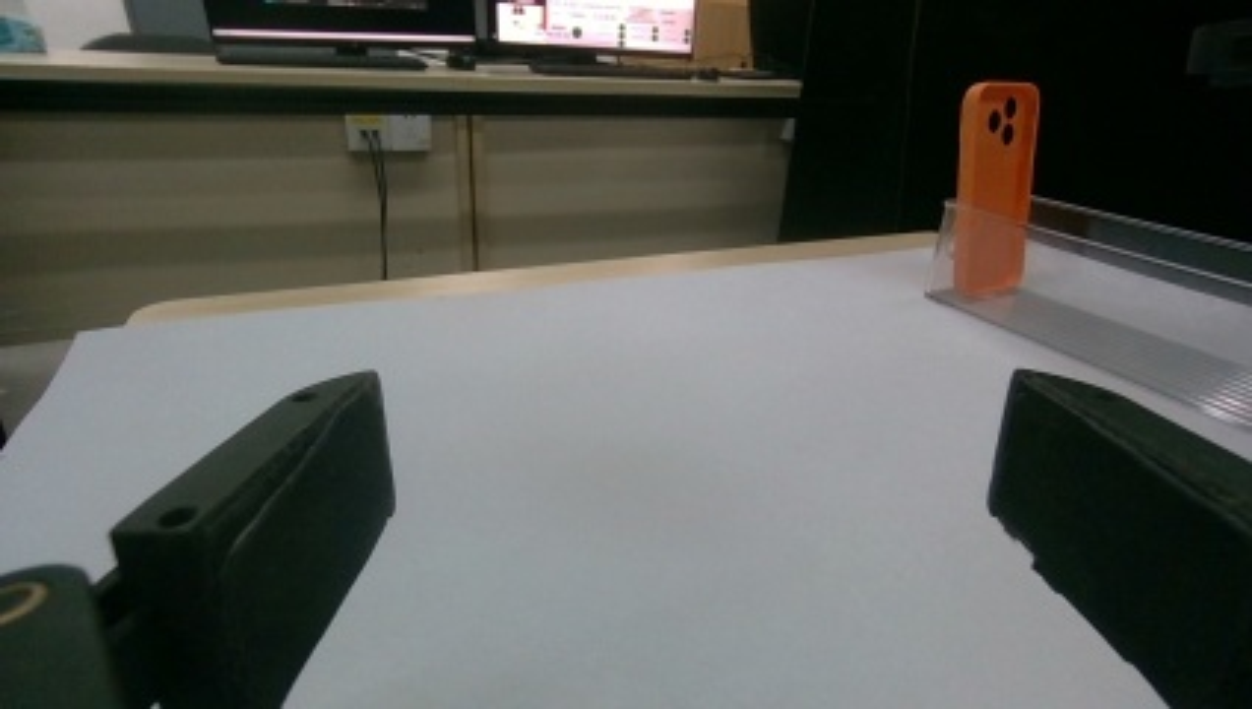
I'd like the real length of the orange phone case, please. Use cm.
15.1
Let me know the depth of the orange phone case. Use cm.
46.2
